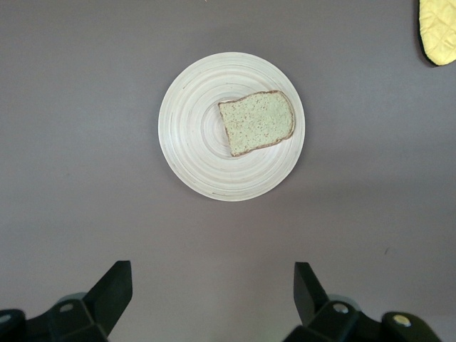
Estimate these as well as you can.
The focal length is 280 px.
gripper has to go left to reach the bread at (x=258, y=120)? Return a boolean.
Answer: false
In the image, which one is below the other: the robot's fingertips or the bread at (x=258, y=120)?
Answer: the robot's fingertips
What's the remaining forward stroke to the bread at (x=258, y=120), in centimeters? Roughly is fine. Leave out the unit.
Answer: 41
